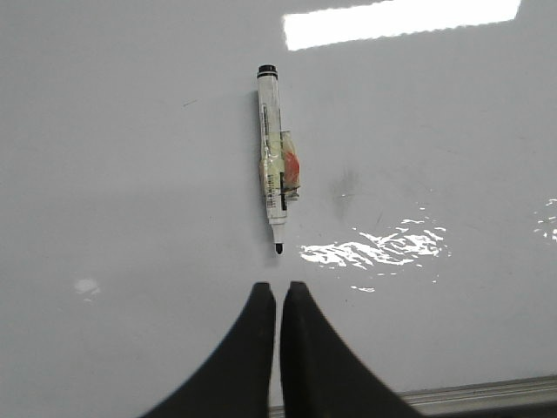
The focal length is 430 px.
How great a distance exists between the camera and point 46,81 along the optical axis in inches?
13.22

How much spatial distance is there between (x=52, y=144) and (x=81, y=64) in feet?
0.22

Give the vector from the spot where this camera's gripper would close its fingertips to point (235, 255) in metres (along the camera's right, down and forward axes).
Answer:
(-0.033, 0.016, 0.210)

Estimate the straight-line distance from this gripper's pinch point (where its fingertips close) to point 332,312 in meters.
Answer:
0.22

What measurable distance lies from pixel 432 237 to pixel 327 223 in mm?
79

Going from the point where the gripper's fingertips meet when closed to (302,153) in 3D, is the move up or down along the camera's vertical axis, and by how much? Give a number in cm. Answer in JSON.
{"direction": "up", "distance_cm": 6.2}

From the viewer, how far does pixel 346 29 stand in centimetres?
33.9

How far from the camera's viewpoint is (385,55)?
0.34 metres

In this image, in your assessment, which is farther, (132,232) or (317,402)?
(132,232)

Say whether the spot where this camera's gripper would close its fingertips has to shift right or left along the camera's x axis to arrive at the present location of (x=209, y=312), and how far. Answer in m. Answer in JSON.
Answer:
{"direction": "left", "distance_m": 0.052}

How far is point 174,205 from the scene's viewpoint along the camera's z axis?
32.9 cm

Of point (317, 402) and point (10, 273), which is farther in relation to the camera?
point (10, 273)

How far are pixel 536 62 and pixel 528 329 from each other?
20.3 centimetres

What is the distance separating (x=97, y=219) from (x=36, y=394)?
135mm

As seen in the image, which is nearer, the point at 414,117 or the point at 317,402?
the point at 317,402

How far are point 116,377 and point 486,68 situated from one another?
36.5 cm

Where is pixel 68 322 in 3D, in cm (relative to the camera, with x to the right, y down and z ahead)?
(-15.7, 9.7, 32.2)

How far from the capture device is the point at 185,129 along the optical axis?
33.4cm

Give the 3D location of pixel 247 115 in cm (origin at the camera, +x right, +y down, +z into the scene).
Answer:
(-2.5, -5.9, 33.5)

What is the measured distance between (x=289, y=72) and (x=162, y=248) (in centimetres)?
16.7

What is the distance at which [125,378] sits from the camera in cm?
31.9

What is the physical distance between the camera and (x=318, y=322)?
0.09m

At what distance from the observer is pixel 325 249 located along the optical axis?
32.5cm

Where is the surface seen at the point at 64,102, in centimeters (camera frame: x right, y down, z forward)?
(-16.6, -6.9, 33.5)

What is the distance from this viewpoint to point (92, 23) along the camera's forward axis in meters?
0.34
